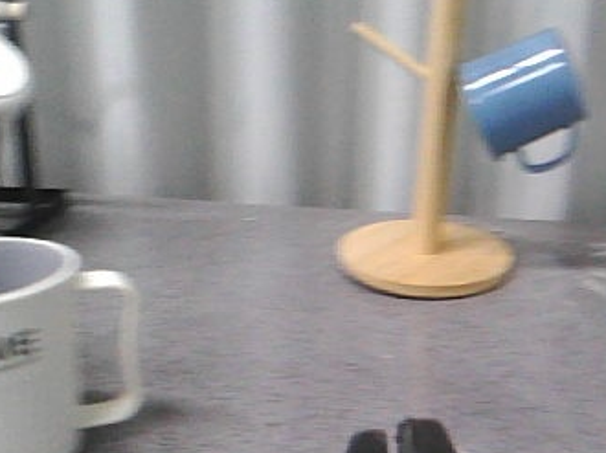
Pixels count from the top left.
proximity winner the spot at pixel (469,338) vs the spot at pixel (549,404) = spot at pixel (549,404)
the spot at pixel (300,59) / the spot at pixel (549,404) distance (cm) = 43.5
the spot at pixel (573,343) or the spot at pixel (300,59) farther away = spot at pixel (300,59)
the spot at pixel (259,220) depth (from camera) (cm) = 76.7
